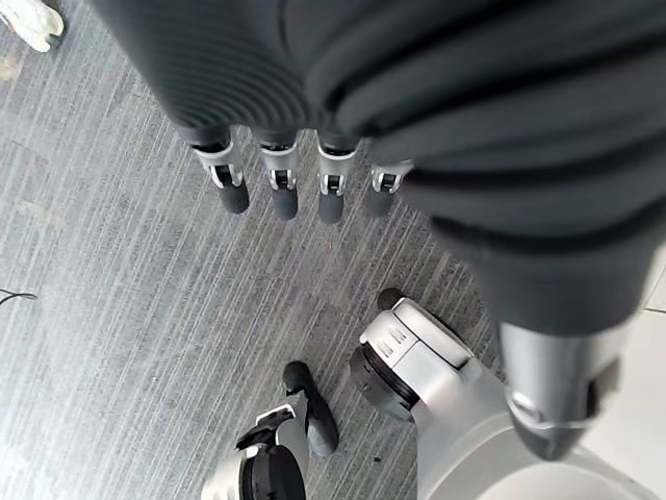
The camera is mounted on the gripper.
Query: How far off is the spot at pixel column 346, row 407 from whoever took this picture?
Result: 0.636 m
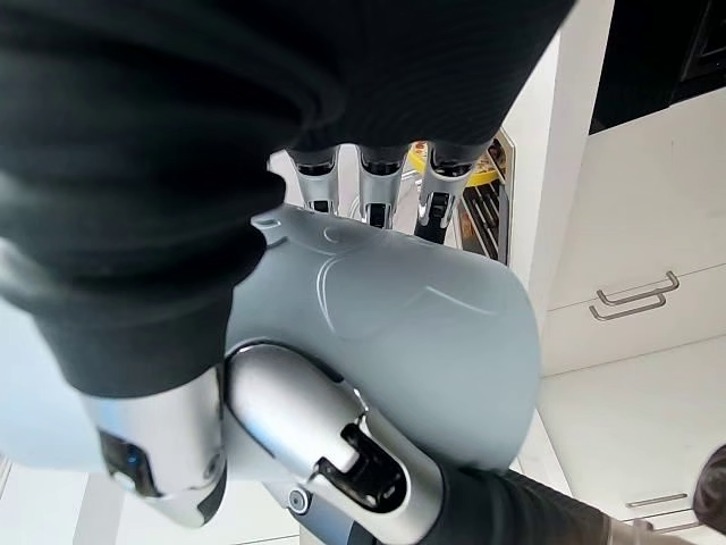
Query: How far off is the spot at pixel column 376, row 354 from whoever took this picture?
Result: 0.095 m
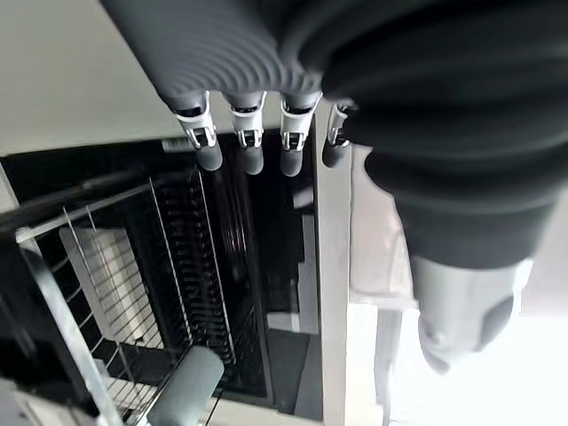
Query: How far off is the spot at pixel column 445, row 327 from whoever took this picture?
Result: 0.077 m
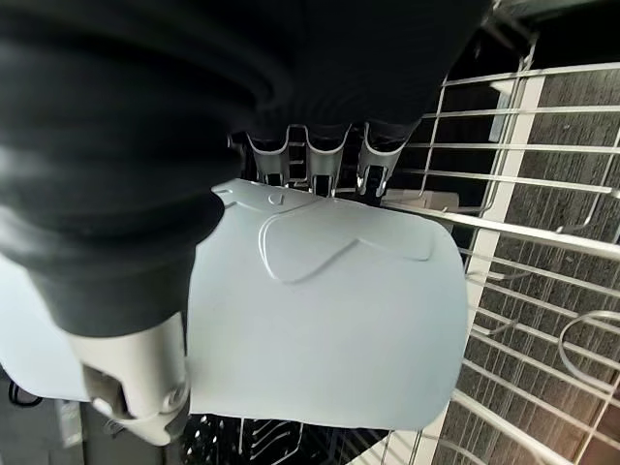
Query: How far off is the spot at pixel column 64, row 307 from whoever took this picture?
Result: 0.062 m
